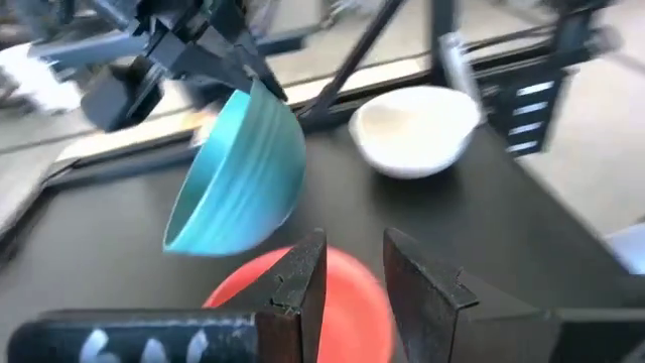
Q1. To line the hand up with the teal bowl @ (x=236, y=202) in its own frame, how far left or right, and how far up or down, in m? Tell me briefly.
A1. It's 0.068 m to the left and 0.028 m down.

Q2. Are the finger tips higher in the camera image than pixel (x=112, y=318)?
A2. Yes.

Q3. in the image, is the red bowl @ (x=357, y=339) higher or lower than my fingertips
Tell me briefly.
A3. In the image, the red bowl @ (x=357, y=339) appears lower than the fingertips.

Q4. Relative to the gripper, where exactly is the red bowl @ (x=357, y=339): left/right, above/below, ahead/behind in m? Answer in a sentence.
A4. Getting the fingertips onto the red bowl @ (x=357, y=339) requires moving 0.017 m to the right, 0.164 m down and 0.120 m forward.

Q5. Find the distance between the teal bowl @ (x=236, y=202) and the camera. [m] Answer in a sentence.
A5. The picture puts the teal bowl @ (x=236, y=202) at a depth of 0.212 m.

